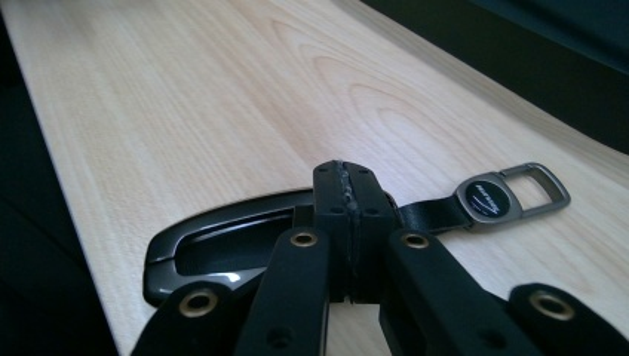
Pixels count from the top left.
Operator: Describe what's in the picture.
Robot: Black gripper fingers are at a glossy black item with a short strap and a metal clip, above a light wood-grain surface.
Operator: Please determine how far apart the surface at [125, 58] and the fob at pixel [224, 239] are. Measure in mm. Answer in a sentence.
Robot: The vector from the surface at [125, 58] to the fob at pixel [224, 239] has a length of 153mm.
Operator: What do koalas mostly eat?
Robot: Koalas mostly eat eucalyptus leaves.
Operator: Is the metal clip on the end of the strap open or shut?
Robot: Shut
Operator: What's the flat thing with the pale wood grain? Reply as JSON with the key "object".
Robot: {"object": "table top"}
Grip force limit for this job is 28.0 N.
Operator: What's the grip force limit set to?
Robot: The grip force limit is 28.0 N.
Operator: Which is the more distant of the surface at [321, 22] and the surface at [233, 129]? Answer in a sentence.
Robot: Comparing how far the surface at [321, 22] and the surface at [233, 129] are from the camera, the farther is the surface at [321, 22].
